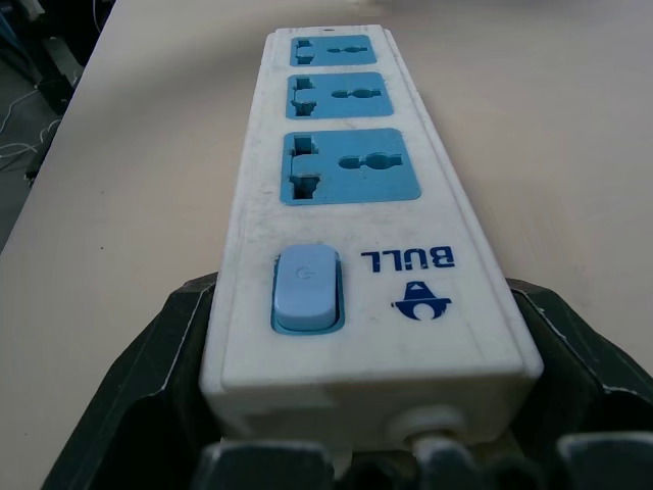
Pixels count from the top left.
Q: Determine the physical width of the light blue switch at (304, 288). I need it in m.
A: roughly 0.010 m
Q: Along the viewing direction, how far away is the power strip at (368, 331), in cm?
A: roughly 6.4 cm
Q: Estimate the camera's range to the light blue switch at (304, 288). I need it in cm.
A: roughly 6.7 cm
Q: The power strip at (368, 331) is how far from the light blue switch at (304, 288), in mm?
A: roughly 13 mm
